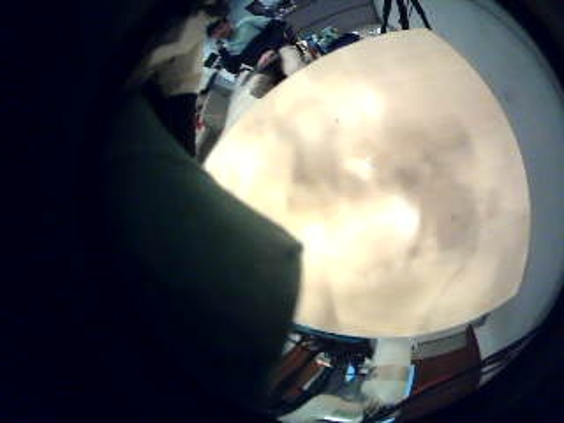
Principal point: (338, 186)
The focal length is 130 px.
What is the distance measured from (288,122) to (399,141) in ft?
1.014

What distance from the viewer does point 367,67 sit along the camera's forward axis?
26.6 cm

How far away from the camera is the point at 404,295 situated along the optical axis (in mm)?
192

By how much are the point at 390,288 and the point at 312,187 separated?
0.267 meters

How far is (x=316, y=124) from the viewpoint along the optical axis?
30.8 cm

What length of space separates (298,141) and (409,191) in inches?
11.13

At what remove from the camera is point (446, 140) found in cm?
19.1

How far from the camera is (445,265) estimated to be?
0.172 m

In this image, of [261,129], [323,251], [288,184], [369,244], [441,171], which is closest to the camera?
[441,171]

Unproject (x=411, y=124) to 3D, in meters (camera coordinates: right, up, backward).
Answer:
(0.140, 0.119, -0.220)

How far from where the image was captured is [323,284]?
26.4 cm

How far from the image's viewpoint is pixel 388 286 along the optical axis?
208 millimetres

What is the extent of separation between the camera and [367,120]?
25.6 centimetres

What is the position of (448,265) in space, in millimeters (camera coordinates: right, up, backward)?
(198, -142, -169)

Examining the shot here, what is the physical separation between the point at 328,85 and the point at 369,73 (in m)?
0.114

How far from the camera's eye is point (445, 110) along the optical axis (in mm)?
192

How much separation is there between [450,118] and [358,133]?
19.0 centimetres

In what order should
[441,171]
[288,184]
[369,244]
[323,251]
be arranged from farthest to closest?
[288,184] > [323,251] > [369,244] > [441,171]

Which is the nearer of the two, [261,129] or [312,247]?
[312,247]

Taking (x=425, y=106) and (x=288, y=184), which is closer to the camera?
(x=425, y=106)

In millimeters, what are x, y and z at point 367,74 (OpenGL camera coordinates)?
(73, 278, -265)

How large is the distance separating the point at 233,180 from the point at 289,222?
0.380 metres
